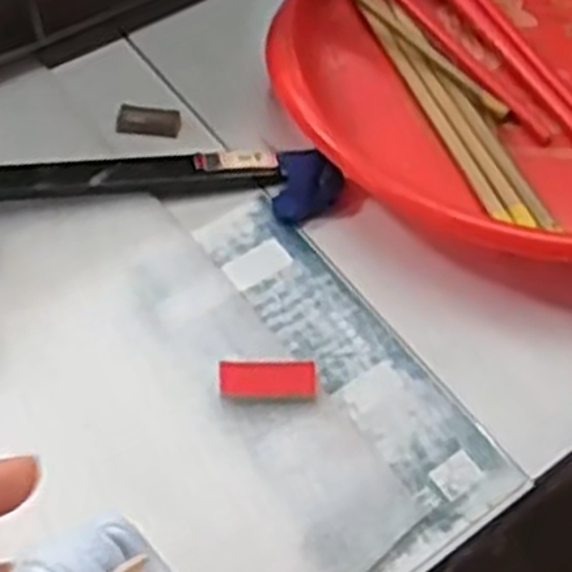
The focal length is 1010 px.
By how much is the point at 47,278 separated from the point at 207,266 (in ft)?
0.198

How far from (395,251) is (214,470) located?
0.376 ft

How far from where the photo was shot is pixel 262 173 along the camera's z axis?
0.415m

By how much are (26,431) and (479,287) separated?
0.574ft

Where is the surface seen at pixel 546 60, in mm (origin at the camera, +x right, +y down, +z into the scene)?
(118, -102, 449)

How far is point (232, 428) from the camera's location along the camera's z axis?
1.163 ft

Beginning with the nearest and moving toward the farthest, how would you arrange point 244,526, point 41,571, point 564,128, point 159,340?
1. point 41,571
2. point 244,526
3. point 159,340
4. point 564,128

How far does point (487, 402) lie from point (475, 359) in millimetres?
17

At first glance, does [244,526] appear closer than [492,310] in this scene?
Yes

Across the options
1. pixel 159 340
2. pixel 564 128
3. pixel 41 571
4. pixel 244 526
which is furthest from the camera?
pixel 564 128

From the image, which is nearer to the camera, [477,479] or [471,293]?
[477,479]

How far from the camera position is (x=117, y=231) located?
39.8 centimetres

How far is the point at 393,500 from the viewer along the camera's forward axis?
34.2cm

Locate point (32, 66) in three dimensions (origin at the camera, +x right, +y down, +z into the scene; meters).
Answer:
(-0.114, -0.099, 0.452)

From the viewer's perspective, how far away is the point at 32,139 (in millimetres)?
430

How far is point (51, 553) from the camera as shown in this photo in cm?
23.0

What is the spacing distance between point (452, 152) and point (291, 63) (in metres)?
0.078

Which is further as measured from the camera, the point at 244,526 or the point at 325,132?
the point at 325,132

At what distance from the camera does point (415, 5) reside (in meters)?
0.465

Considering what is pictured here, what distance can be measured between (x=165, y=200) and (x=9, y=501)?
184 mm

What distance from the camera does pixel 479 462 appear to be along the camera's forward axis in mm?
354

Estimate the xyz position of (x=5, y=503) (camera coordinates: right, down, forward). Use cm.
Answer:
(-6.7, 5.2, 25.0)

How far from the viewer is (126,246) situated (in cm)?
39.5
